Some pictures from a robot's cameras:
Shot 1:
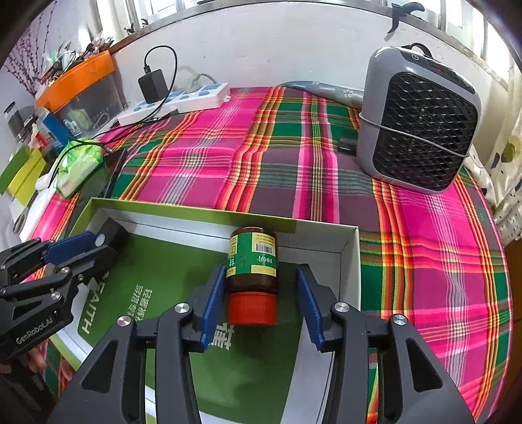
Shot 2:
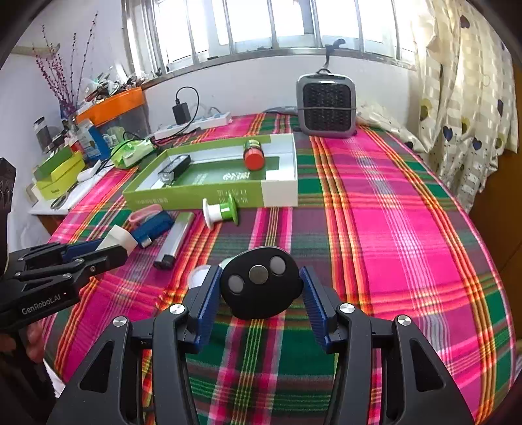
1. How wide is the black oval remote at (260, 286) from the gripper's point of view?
about 4.6 centimetres
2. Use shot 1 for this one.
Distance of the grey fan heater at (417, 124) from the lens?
about 10.6 centimetres
